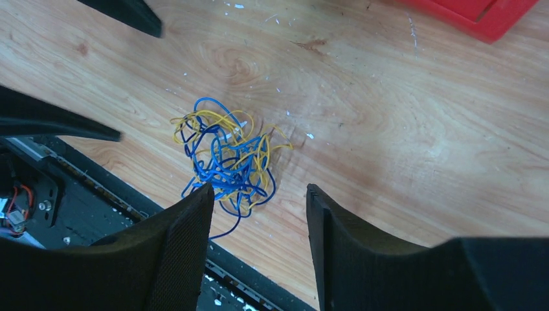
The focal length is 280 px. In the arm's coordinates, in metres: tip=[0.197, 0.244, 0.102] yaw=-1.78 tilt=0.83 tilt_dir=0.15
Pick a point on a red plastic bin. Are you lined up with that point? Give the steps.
Red plastic bin: at (485, 17)
Going straight down, the gripper lands at: (303, 167)
Gap right in the picture ≈ 0.109 m
Gap up in the picture ≈ 0.092 m
Picture right, in the arm's axes = (cos(yaw), sin(yaw)) = (cos(-1.78), sin(-1.78)) = (-0.208, -0.978)
Picture up, in the arm's axes = (-sin(yaw), cos(yaw)) = (0.978, -0.208)
Move = gap right × picture right + gap up × picture up = 0.109 × (-0.208, -0.978) + 0.092 × (0.978, -0.208) = (0.067, -0.126) m
Target = tip + move = (0.197, 0.244) + (0.067, -0.126) = (0.264, 0.118) m
Length of the move = √(0.067² + (-0.126)²) = 0.143 m
Lined up (within 0.02 m)? 0.143 ≥ 0.02, so no
